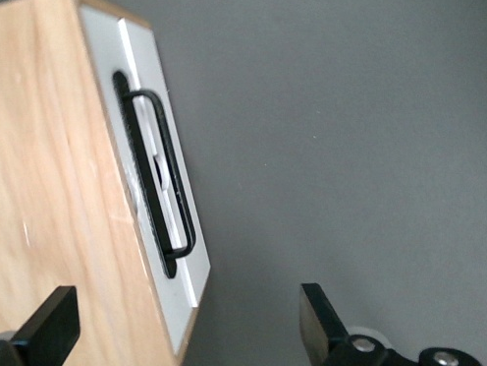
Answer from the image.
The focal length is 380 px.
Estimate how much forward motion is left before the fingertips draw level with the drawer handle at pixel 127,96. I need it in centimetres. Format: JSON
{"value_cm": 19.0}
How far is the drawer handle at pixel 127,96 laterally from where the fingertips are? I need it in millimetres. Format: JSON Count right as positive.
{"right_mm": -69}
